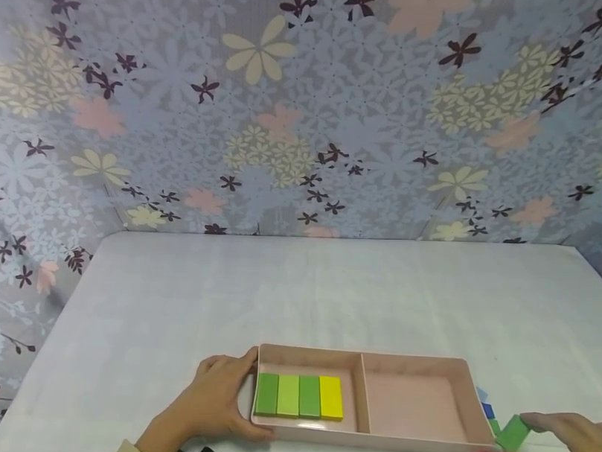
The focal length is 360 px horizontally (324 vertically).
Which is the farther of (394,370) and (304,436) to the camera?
(394,370)

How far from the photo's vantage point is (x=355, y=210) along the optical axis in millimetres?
711

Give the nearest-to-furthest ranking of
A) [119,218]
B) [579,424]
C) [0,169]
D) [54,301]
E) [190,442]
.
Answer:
[579,424] < [190,442] < [0,169] < [54,301] < [119,218]

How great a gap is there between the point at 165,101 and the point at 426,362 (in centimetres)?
56.2

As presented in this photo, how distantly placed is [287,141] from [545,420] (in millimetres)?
504

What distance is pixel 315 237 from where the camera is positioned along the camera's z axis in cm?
79.3

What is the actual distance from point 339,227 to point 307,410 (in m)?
0.39

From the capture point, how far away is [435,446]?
46.6cm

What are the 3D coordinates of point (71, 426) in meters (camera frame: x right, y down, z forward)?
(-0.316, 0.306, 0.456)

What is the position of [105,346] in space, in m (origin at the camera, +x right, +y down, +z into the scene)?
(-0.316, 0.217, 0.546)

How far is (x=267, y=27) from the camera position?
1.414ft

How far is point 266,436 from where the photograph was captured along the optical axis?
43.2 cm

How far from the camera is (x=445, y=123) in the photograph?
21.69 inches

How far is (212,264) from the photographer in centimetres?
71.3

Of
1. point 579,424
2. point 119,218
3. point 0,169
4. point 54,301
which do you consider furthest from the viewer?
point 119,218

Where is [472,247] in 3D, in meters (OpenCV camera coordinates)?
(0.362, 0.052, 0.811)

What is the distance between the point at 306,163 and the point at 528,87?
0.32 meters

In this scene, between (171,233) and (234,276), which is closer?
(234,276)

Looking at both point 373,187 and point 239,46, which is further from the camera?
point 373,187

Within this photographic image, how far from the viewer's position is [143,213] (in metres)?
0.72

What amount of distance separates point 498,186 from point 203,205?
21.19 inches

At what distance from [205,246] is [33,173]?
1.122 feet

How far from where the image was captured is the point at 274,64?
1.537 ft
